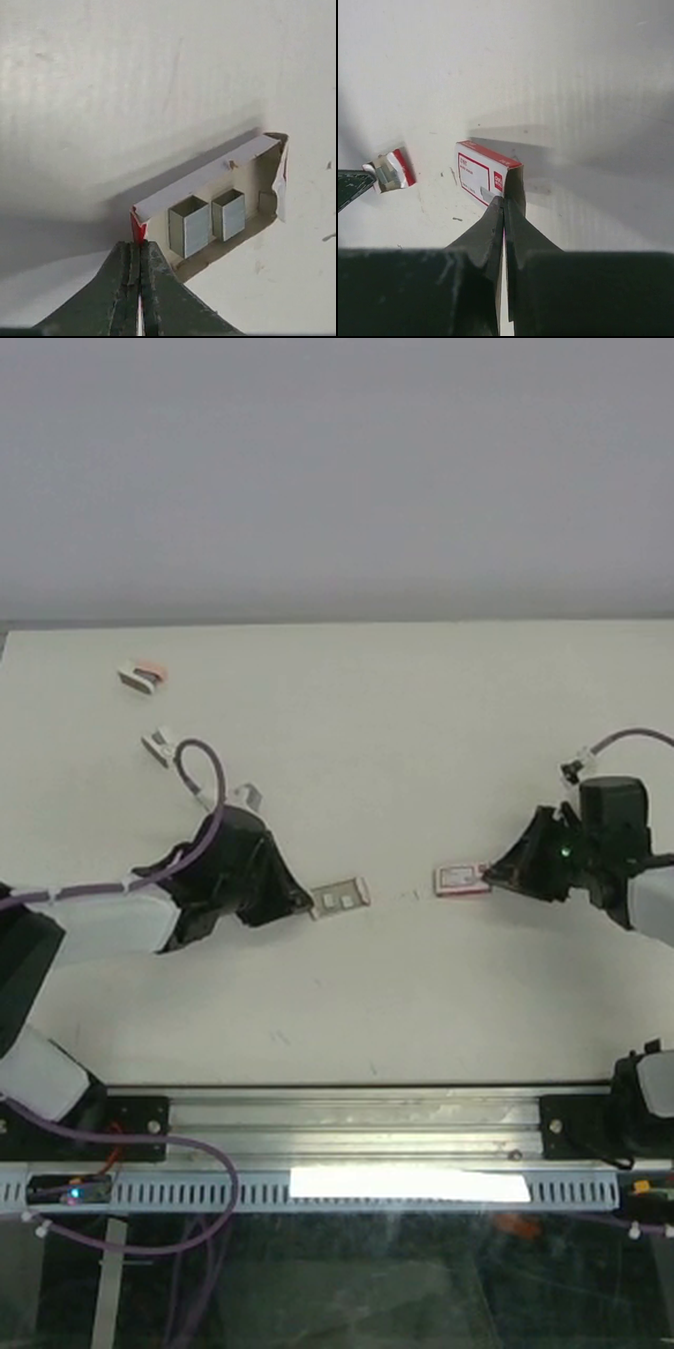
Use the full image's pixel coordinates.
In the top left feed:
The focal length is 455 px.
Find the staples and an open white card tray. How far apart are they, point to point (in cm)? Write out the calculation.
Staples: at (208, 222), depth ≈ 16.2 cm
Open white card tray: at (202, 173), depth ≈ 16.0 cm
Gap across the image ≈ 1.7 cm
Depth gap = 16.2 - 16.0 = 0.2 cm
Distance = sqrt(gap across the image^2 + depth gap^2) = sqrt(1.7^2 + 0.2^2) = 1.7 cm
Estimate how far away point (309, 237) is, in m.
0.225
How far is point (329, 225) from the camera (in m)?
0.233
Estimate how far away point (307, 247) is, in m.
0.226
